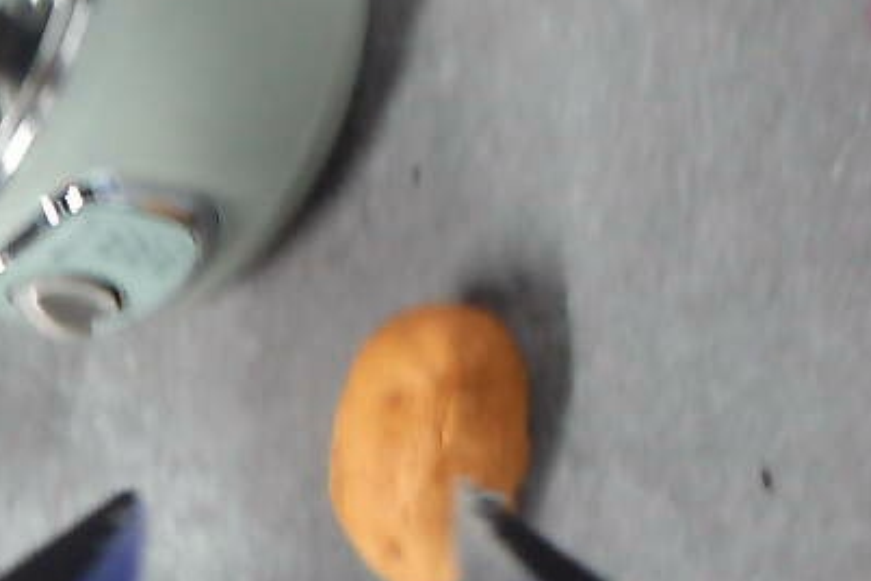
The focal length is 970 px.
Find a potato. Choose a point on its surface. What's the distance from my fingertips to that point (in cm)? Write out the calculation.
Where the fingertips would meet: at (313, 513), depth ≈ 13.4 cm
Potato: at (427, 441), depth ≈ 29.6 cm
Forward = object depth - fingertip depth = 29.6 - 13.4 = 16.2 cm
Right of the fingertips ≈ 3.5 cm
Down from the fingertips ≈ 1.0 cm
Straight-line distance = sqrt(forward^2 + right^2 + down^2) = sqrt(16.2^2 + 3.5^2 + 1.0^2) = 16.6 cm
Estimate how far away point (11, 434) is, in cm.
54.9
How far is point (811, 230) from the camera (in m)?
0.277
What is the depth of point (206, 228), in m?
0.362
